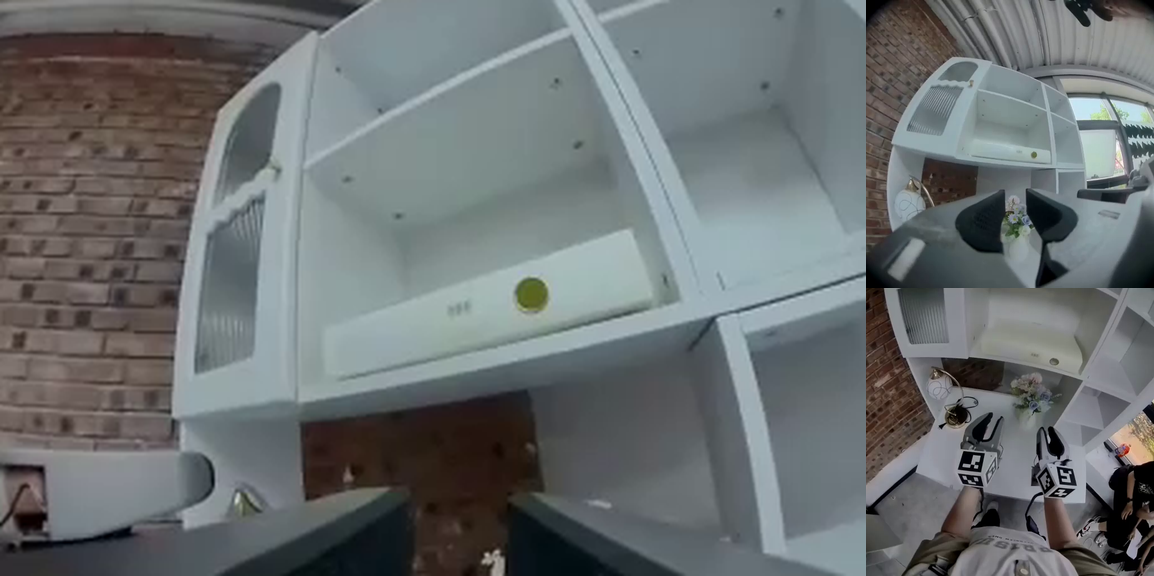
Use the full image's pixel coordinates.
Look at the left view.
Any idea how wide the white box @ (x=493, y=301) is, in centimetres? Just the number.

5.6

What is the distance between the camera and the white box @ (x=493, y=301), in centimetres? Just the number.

30.2

